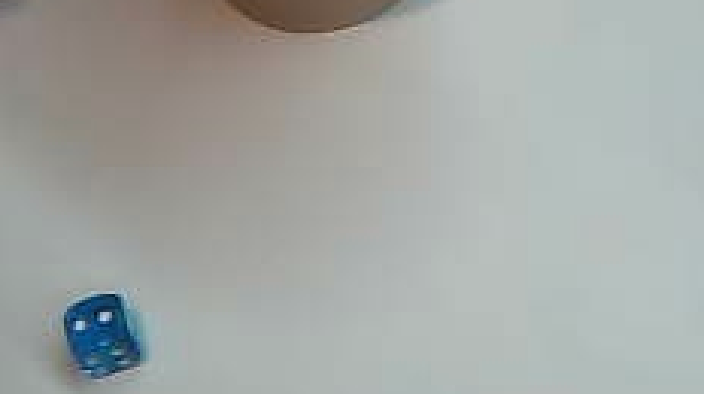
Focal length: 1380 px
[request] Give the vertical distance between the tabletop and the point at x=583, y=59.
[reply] 0.0 cm
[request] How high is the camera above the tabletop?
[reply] 23.7 cm
